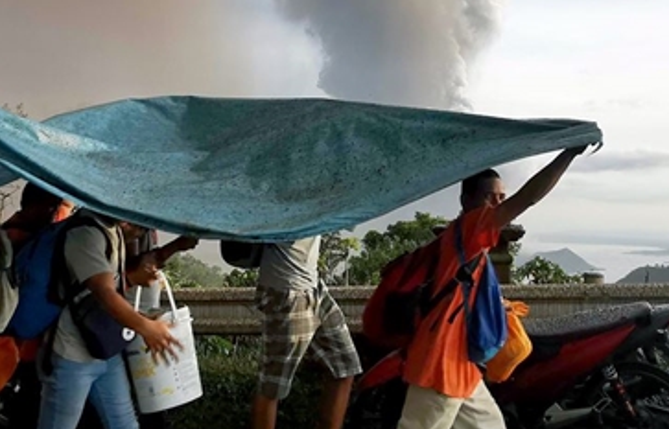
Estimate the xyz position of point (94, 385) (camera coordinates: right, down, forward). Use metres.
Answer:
(-1.01, 0.73, 4.26)

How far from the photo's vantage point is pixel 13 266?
4.10 meters

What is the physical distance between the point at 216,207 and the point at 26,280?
2.87 ft

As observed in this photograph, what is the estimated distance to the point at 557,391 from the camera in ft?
16.7

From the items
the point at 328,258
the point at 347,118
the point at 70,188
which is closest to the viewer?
the point at 70,188

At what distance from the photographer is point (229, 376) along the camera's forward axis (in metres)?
7.07

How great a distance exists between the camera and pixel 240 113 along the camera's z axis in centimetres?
484

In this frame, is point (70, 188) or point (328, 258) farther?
point (328, 258)

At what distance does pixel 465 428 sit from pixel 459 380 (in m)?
0.27

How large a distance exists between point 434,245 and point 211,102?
4.71 feet

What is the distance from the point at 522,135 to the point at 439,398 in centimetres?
114

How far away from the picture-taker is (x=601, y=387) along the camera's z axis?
5157 millimetres

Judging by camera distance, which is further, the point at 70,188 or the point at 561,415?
the point at 561,415

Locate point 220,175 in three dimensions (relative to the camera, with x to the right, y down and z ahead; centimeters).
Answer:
(-49, -17, 422)

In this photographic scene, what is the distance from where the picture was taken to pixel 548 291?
623cm

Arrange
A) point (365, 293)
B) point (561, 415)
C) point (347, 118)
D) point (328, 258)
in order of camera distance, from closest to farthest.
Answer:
point (347, 118) < point (561, 415) < point (365, 293) < point (328, 258)

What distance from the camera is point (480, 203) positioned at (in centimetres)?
406

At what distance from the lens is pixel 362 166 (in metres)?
4.11

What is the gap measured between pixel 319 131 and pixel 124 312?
3.84 ft

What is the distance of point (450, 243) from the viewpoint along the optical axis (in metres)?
4.05

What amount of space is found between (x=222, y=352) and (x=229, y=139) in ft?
11.5

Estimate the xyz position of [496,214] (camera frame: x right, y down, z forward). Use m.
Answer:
(0.65, 0.00, 3.83)

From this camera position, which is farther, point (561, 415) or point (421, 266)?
point (561, 415)
